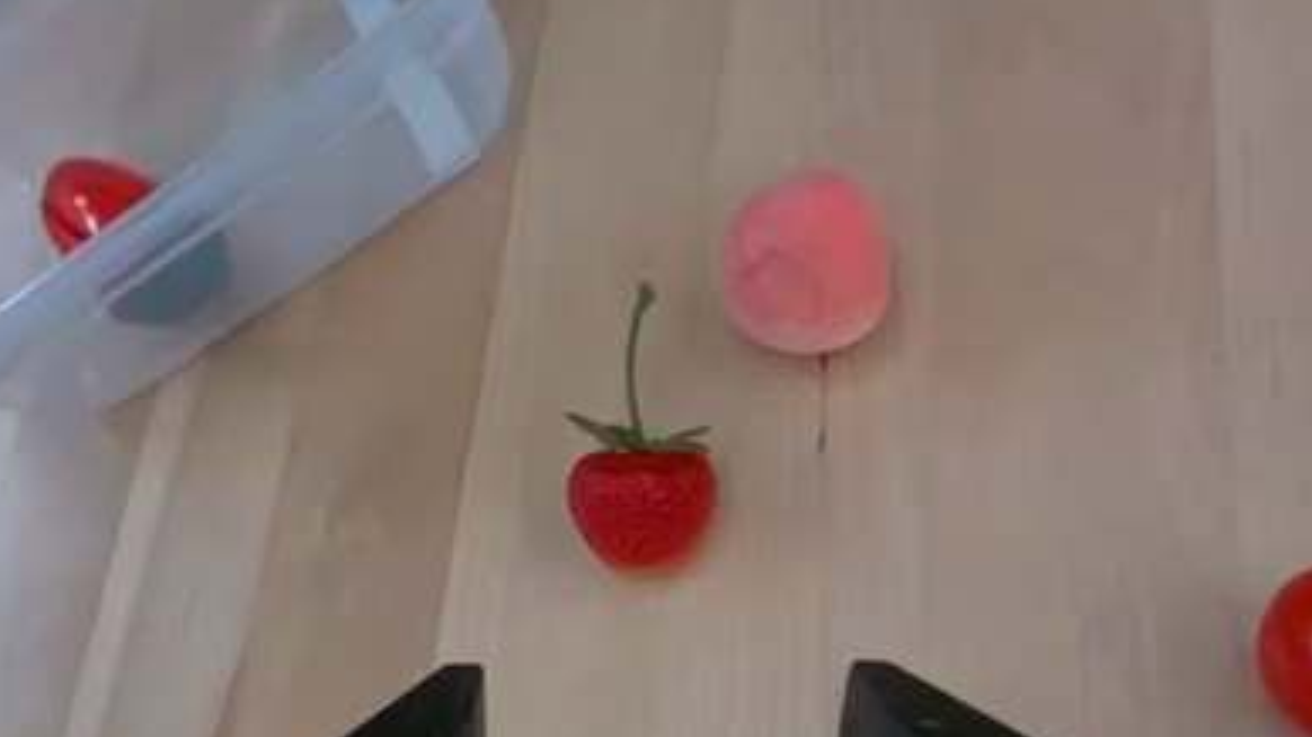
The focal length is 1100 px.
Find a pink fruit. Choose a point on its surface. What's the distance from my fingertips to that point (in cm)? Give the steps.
Where the fingertips would meet: pixel (673, 724), depth ≈ 11.0 cm
Pink fruit: pixel (806, 268), depth ≈ 19.1 cm
Forward = object depth − fingertip depth = 19.1 − 11.0 = 8.1 cm
Right of the fingertips ≈ 3.1 cm
Down from the fingertips ≈ -6.5 cm
Total distance = √(forward² + right² + down²) = √(8.1² + 3.1² + (-6.5)²) = 10.8 cm
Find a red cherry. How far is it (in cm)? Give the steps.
Pixel: (92, 187)
Edges: (45, 219), (124, 167)
Size in pixels = √((124 − 45)² + (219 − 167)²) = 95 px
Physical size ≈ 2.3 cm
Distance from the camera = focal length × physical size ÷ size in pixels = 1100 × 2.3 ÷ 95 = 26.6 cm
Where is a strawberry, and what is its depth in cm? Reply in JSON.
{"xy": [640, 485], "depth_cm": 19.5}
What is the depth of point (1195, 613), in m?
0.168
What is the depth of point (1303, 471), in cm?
16.9
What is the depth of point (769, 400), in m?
0.208
